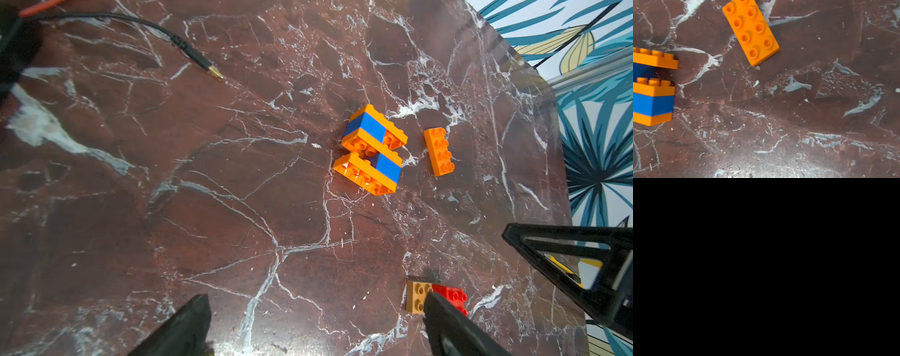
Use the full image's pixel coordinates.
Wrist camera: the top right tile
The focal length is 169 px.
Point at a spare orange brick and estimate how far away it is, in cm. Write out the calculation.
Pixel: (751, 26)
Opposite edges: (735, 35), (765, 19)
Apparent size = √((765 - 735)² + (35 - 19)²) = 34 px
Actual size ≈ 3.2 cm
Depth = focal length · actual size / apparent size = 169 · 3.2 / 34 = 15.9 cm
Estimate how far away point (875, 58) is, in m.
0.147
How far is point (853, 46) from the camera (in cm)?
15.1
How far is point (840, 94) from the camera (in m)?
0.155
